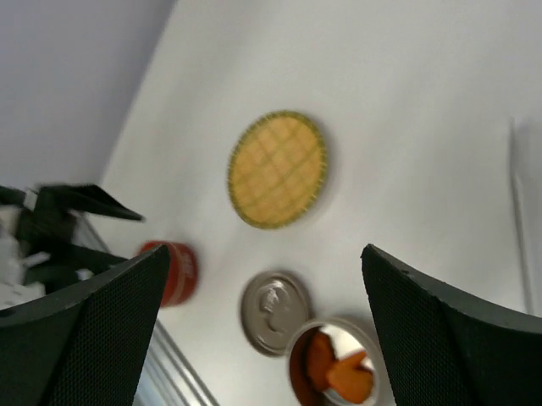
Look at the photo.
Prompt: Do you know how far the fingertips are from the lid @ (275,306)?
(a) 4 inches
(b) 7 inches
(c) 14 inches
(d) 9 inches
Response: (c)

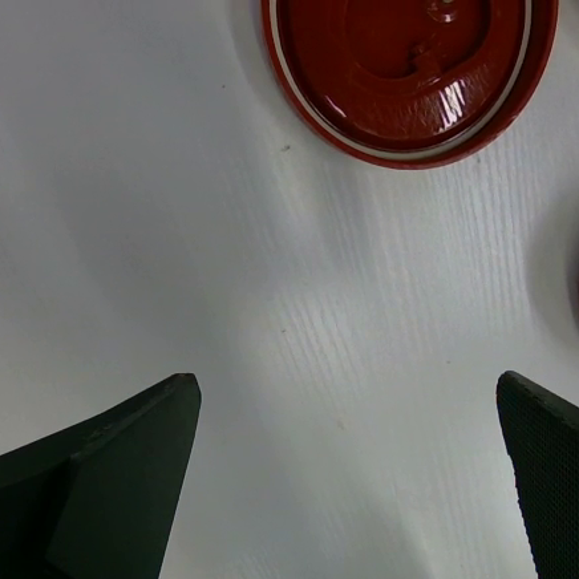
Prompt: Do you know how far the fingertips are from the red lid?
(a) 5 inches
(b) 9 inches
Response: (a)

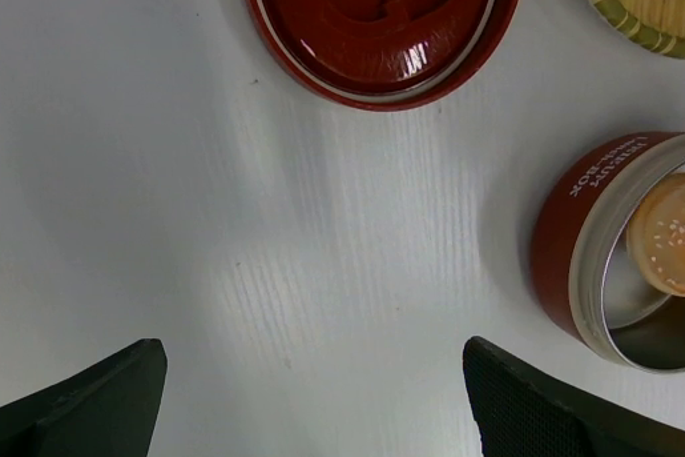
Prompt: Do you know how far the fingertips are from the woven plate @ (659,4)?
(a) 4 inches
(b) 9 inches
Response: (b)

